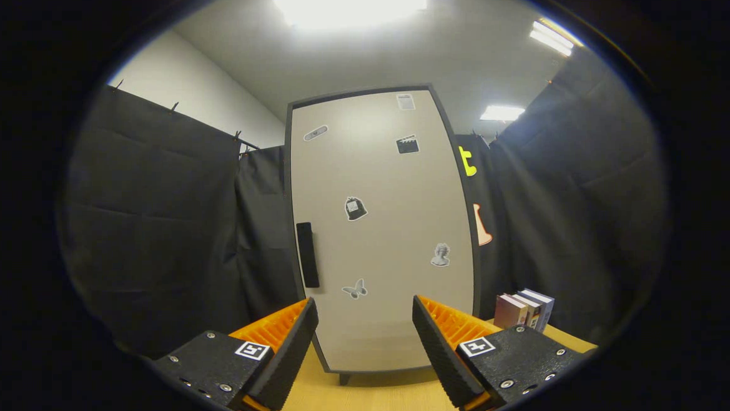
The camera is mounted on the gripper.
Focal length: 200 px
Input: Between pixel (x=356, y=182) and pixel (x=256, y=173), which is further from where the shot was taken?
Output: Pixel (x=256, y=173).
Input: Between pixel (x=297, y=194) and pixel (x=274, y=195), which is further from where the shot was taken?
Output: Pixel (x=274, y=195).
Input: Between pixel (x=255, y=299) and the tall pale grey cabinet door located at (x=386, y=230), which is further from where the shot was taken?
Output: Pixel (x=255, y=299).
Input: Estimate how far from the lens pixel (x=355, y=366) is. Give it in millimeters.
Output: 319 millimetres.
